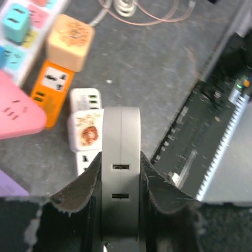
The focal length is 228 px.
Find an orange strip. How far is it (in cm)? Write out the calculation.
Position in the image: (51, 91)
Endpoints: (32, 88), (64, 100)
Size in pixels = sqrt((64 - 32)^2 + (100 - 88)^2) = 34 px
Actual size: about 5.2 cm
Distance from the camera = focal length * actual size / size in pixels = 228 * 5.2 / 34 = 34.9 cm
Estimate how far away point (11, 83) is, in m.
0.266
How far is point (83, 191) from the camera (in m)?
0.081
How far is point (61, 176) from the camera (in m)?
0.378
